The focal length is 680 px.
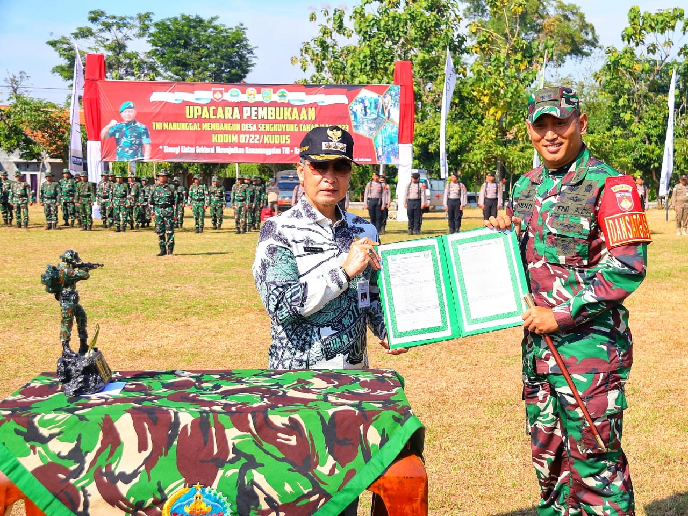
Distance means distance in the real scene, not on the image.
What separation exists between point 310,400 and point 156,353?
5.18m

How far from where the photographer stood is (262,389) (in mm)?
2430

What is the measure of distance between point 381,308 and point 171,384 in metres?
1.00

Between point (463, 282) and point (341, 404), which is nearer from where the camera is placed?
point (341, 404)

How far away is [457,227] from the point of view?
2122cm

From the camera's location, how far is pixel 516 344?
25.0 feet

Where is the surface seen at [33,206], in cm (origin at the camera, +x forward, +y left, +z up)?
(3891, 1770, 292)

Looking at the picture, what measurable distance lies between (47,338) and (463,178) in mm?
34239

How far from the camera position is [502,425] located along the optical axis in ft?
16.5

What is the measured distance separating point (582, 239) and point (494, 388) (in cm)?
343

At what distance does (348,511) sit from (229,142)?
19.2m

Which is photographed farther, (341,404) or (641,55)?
(641,55)

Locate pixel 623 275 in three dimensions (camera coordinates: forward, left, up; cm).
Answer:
(262, -107, -7)

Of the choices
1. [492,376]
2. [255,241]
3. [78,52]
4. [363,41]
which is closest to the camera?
[492,376]

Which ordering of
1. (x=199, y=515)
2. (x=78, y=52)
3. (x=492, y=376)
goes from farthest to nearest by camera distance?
(x=78, y=52) → (x=492, y=376) → (x=199, y=515)

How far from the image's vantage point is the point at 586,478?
275cm

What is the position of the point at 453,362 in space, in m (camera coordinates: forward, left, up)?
(6.83, -1.09, -1.04)

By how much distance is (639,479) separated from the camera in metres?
4.11

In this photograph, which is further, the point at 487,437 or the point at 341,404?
the point at 487,437

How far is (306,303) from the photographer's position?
8.87 ft

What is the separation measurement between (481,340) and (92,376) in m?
5.96

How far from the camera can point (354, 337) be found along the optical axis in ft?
9.61

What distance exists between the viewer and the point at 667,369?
254 inches
